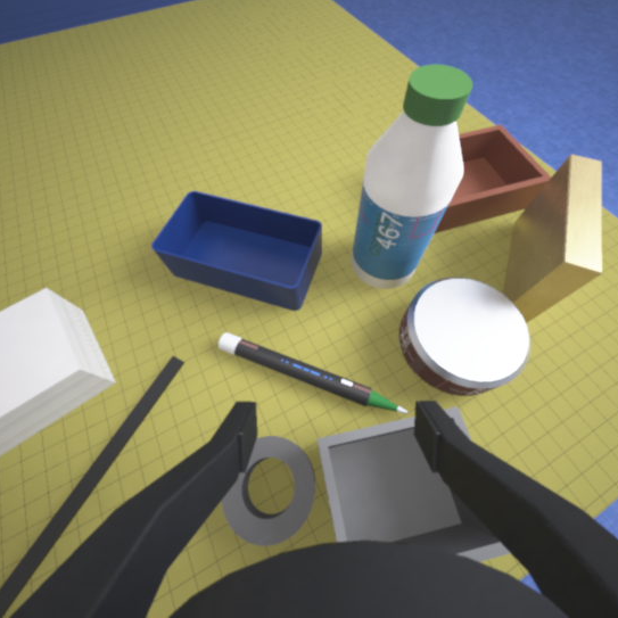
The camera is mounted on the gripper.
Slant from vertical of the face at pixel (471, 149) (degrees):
0 degrees
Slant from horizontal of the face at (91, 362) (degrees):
90 degrees
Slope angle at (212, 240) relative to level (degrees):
0 degrees
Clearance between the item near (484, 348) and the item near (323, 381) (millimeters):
27 mm
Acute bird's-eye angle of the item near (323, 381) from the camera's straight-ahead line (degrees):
64 degrees
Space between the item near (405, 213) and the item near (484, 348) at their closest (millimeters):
20 mm
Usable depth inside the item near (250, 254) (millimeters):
37 mm
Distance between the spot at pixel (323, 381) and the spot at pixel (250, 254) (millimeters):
137 mm
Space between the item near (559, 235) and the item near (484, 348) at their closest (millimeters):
8 mm
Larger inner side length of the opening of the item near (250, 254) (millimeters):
121 mm
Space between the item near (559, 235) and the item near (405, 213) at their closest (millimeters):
76 mm
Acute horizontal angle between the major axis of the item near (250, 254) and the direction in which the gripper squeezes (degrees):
18 degrees
